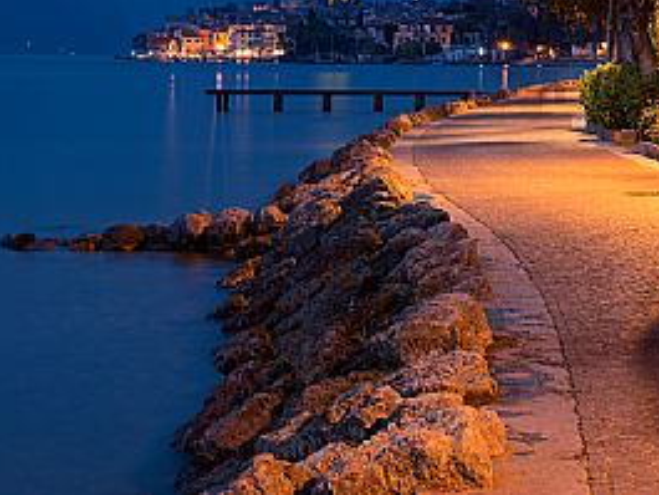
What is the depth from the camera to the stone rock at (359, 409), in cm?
718.8
